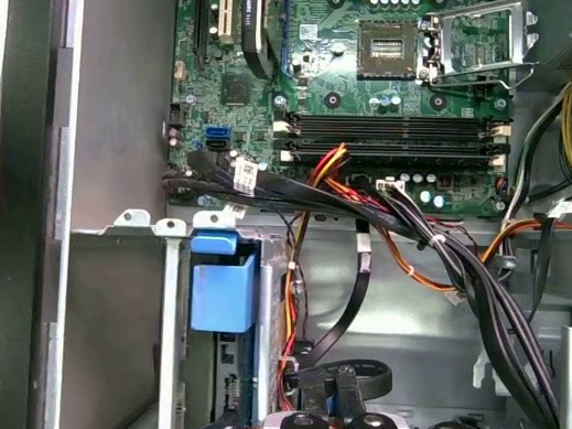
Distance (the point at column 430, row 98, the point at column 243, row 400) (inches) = 9
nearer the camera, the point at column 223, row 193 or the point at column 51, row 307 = point at column 51, row 307
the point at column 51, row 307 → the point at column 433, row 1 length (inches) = 12
